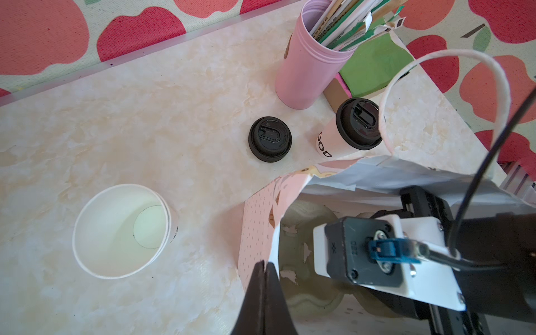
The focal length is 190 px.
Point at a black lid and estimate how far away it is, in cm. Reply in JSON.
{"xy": [270, 136], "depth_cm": 37.2}
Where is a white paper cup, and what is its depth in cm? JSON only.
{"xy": [127, 224], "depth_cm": 27.0}
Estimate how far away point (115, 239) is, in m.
0.24
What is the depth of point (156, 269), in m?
0.30
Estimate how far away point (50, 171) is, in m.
0.30
